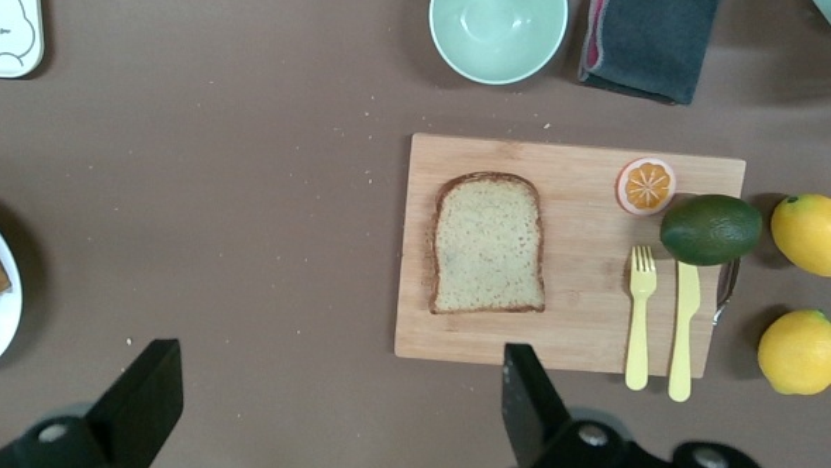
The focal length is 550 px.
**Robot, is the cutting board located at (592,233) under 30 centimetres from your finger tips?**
no

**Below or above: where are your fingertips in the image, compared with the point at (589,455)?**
above

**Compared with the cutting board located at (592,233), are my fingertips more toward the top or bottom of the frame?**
bottom

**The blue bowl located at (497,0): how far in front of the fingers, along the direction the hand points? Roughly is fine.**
36 centimetres

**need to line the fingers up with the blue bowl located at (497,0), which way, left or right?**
right

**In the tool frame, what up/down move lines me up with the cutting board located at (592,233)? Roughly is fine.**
down 6 centimetres

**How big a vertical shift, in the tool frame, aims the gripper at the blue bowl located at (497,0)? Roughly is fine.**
up 16 centimetres

